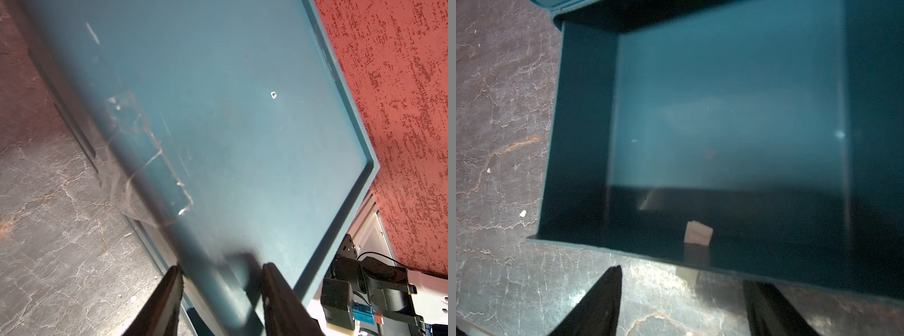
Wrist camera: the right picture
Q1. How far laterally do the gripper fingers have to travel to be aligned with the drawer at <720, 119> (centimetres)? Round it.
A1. right by 3 centimetres

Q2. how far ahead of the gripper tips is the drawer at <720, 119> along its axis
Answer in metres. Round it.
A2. around 0.09 metres

